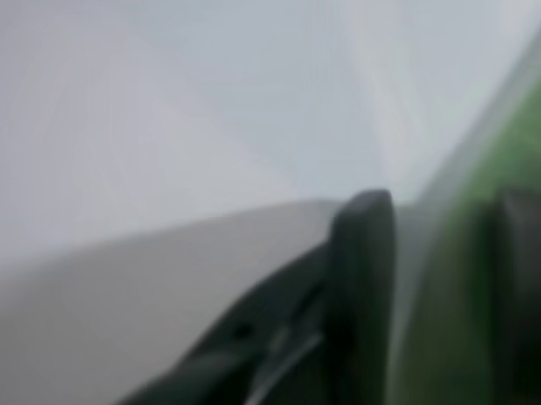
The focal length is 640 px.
pixel column 53, row 2 z-depth (centimeters): 10.9
3D distance between pixel column 161, row 348 and pixel column 237, row 172 (centimeters): 3.3
3D distance between pixel column 263, row 93 and pixel column 132, row 385 (centimeters): 5.5
